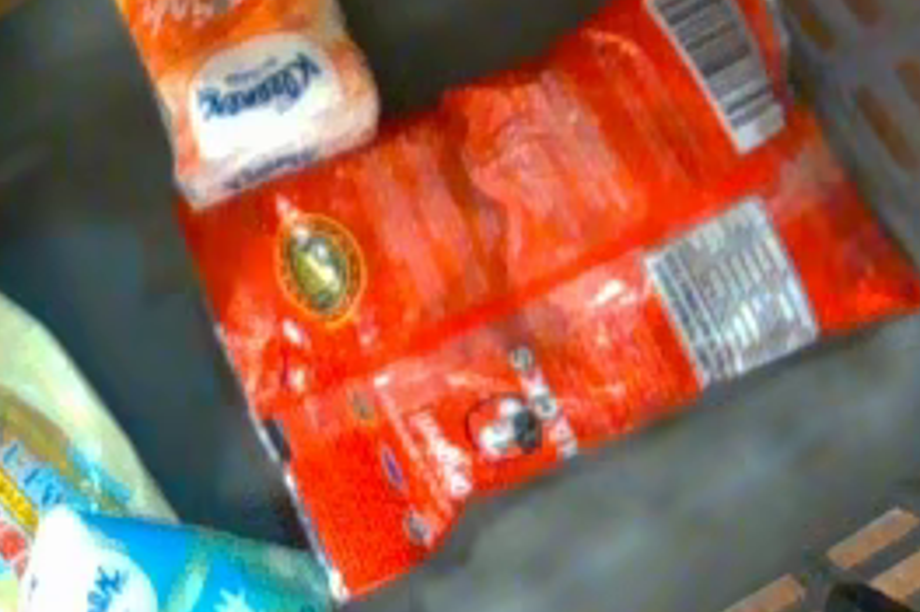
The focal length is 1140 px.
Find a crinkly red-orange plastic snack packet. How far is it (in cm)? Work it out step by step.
Location: (596, 236)
Edge pixels: (249, 398), (802, 112)
Size in the image = √((802 - 249)² + (398 - 112)²) = 623 px
Physical size ≈ 15.3 cm
Depth = focal length · physical size / size in the image = 1140 · 15.3 / 623 = 28.0 cm
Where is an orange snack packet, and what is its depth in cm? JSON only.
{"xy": [264, 78], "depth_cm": 27.4}
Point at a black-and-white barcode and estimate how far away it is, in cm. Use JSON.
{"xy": [690, 5], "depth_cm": 28.1}
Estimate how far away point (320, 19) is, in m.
0.278
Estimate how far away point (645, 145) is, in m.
0.278
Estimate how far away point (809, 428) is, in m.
0.290
